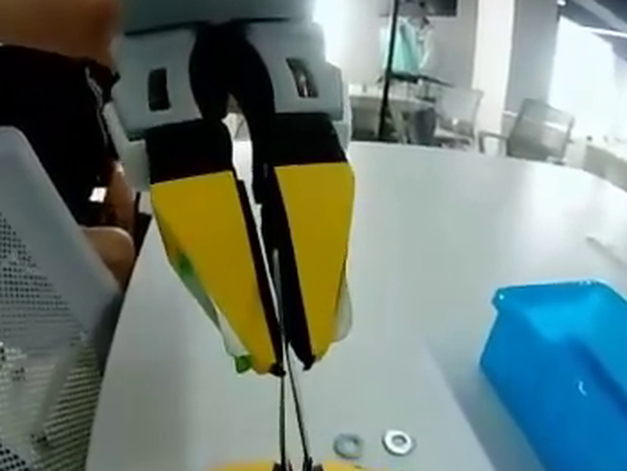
[request] how about the surface at 531,22, is it farther than 200 centimeters from the camera
Return JSON.
[reply] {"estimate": true}
[request] What's the camera depth reading for the surface at 515,165 in cm? Return JSON.
[reply] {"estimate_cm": 82}
[request] depth from camera for the surface at 221,269
Report lengths in cm. Return JSON.
[reply] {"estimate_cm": 8}
[request] Is the surface at 375,230 further away from the camera than the surface at 181,385? Return JSON.
[reply] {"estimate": true}
[request] From where this photo was taken, how far away is the surface at 180,326 in cm? Return JSON.
[reply] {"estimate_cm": 23}
